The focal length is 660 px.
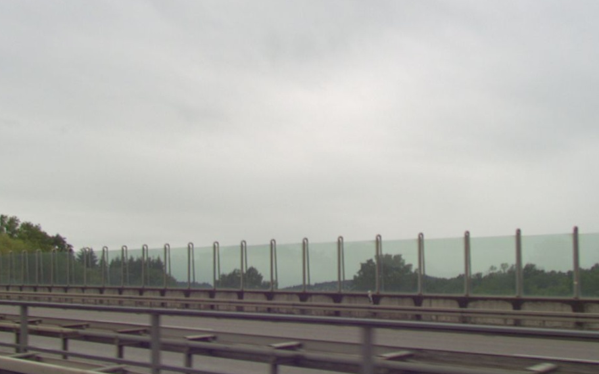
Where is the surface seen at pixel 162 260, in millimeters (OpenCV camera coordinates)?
(-7921, 4133, 37106)

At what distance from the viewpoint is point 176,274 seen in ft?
118

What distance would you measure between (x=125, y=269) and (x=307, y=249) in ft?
46.8

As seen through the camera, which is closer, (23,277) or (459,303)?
(459,303)

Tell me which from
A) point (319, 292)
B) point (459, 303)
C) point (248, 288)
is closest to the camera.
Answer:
point (459, 303)

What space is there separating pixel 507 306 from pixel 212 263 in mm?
15711

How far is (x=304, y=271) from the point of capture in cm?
3073

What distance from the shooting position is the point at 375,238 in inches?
1116

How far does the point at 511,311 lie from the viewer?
2442 cm

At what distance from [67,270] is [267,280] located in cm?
1776

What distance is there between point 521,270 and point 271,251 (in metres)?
12.0

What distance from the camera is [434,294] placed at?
2657 centimetres

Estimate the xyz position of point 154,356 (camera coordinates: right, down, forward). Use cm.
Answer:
(-268, 305, 1178)

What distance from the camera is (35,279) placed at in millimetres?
45215

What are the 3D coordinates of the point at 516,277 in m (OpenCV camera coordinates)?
(7.97, 3.26, 24.62)

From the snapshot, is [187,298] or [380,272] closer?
[380,272]

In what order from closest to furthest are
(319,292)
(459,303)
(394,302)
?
1. (459,303)
2. (394,302)
3. (319,292)

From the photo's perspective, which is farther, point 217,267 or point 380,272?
point 217,267

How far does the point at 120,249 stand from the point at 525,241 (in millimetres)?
24235

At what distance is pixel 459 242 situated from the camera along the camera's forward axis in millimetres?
26124

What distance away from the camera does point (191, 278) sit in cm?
3574

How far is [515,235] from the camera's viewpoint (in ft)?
81.5

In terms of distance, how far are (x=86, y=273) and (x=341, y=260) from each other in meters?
20.1
